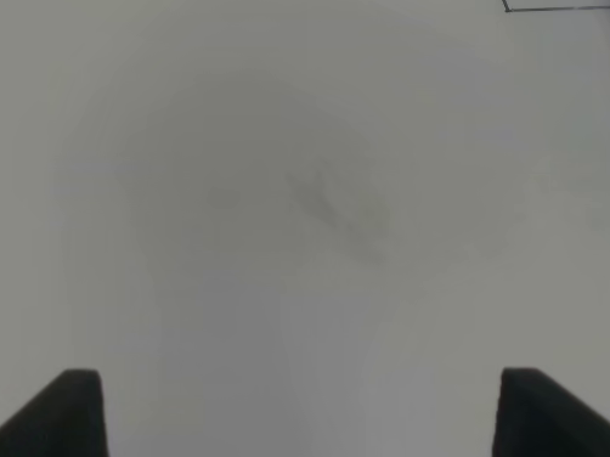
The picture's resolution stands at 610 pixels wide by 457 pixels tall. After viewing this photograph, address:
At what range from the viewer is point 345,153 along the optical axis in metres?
0.449

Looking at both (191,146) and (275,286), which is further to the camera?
(191,146)

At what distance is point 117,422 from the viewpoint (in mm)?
352

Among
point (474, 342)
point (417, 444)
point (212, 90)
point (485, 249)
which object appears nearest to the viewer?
point (417, 444)

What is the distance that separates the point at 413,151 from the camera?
45.2cm

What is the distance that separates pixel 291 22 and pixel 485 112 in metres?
0.147

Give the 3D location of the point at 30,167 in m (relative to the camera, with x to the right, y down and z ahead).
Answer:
(-0.162, -0.036, 0.433)

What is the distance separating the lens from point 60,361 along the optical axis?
368 mm

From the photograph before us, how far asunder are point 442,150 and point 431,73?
0.065 m

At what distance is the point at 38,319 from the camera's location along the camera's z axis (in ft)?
1.245

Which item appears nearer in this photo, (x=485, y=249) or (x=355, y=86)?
(x=485, y=249)

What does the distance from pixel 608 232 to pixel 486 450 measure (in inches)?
5.94

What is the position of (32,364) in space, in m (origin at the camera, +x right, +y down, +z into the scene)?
(-0.135, 0.067, 0.366)

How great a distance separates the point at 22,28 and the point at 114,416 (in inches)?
11.26

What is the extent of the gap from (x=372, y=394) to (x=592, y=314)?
12.6 cm

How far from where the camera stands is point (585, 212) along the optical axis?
434 mm

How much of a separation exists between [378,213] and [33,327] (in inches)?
7.74

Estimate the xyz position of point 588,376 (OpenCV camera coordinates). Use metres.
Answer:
(0.140, 0.073, 0.377)

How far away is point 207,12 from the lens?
1.683ft

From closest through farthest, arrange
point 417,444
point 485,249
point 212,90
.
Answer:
point 417,444 → point 485,249 → point 212,90

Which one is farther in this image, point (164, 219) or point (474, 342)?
point (164, 219)

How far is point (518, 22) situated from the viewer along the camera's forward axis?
52.1cm

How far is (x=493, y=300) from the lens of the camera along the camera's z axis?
399 millimetres
